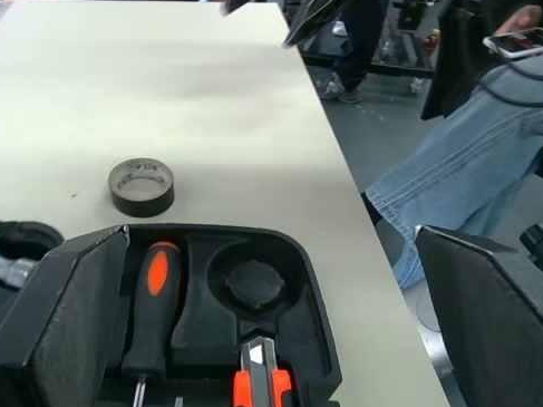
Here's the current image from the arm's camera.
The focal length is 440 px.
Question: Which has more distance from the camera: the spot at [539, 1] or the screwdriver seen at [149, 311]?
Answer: The spot at [539, 1]

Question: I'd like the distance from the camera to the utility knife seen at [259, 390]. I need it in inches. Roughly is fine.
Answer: 8 in

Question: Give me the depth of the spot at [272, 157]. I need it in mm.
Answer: 395 mm

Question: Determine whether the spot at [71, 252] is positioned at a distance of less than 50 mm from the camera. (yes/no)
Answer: No

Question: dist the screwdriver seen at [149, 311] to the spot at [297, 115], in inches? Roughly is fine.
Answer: 11 in

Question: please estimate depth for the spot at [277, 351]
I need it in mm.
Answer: 230 mm

